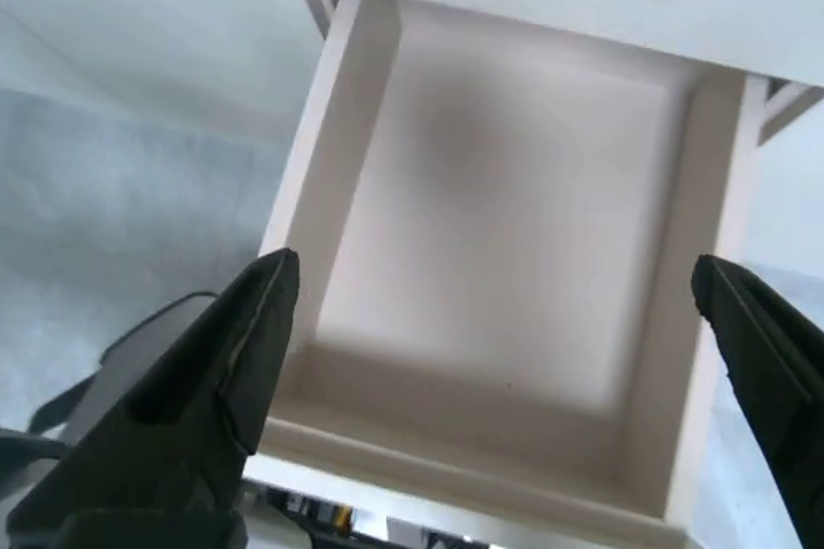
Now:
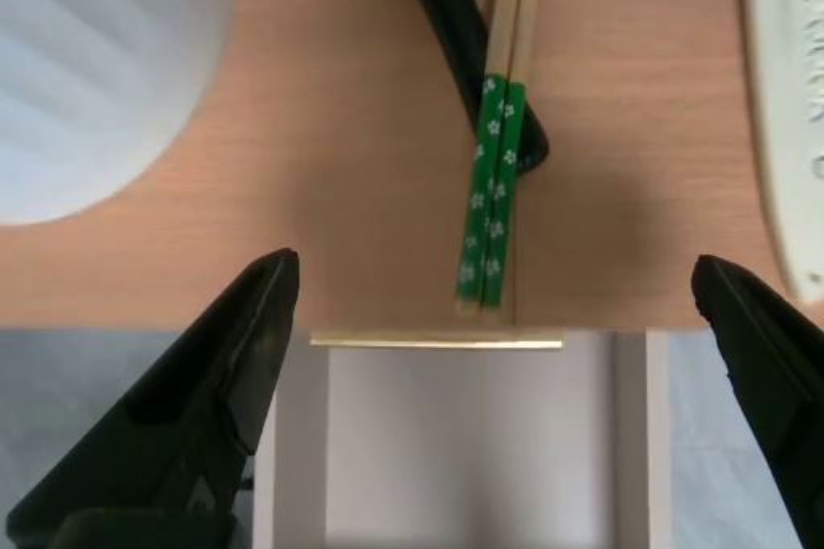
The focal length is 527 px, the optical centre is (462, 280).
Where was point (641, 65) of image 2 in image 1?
out of view
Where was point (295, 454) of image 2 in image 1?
[323, 185]
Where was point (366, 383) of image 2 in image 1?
[403, 167]
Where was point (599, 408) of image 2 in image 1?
[644, 246]
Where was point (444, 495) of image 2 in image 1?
[459, 302]
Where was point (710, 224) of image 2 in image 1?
out of view
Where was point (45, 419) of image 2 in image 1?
[14, 218]
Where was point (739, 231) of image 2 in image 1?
out of view
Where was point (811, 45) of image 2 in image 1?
out of view
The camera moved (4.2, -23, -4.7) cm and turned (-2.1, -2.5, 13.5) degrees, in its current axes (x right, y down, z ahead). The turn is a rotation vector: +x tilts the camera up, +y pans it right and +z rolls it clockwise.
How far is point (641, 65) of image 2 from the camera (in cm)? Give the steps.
Same point in image 1: out of view, so can't triangulate
Estimated depth: about 19.3 cm
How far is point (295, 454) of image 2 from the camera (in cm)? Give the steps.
Same point in image 1: (323, 185)
Lens distortion: small
Corrected for the turn = (323, 185) rotated by (2.1, 2.5, -13.5) degrees = (326, 199)
Parallax in y = 199 - 454 = -255 px
Pixels from centre = 199 - 280 = -81 px
Depth = (focal length * move down - pixels from centre * move ahead) / parallax = (527 * (-23) - (-81) * (-4.7)) / (-255) = (-12121 - 380.7) / (-255) = -12501.7 / (-255) = 49.0 cm
